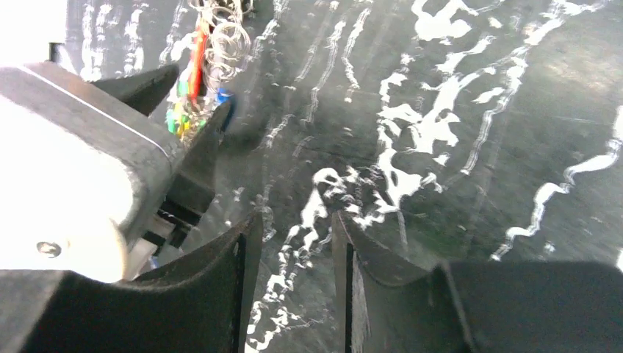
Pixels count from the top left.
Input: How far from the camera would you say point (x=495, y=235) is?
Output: 15.3 centimetres
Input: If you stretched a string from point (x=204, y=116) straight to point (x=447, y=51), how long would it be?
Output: 20.6 centimetres
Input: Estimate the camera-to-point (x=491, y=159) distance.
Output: 15.0 centimetres
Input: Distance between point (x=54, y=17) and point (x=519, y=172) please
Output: 71.3 centimetres
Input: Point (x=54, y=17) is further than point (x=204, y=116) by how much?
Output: 25.2 centimetres
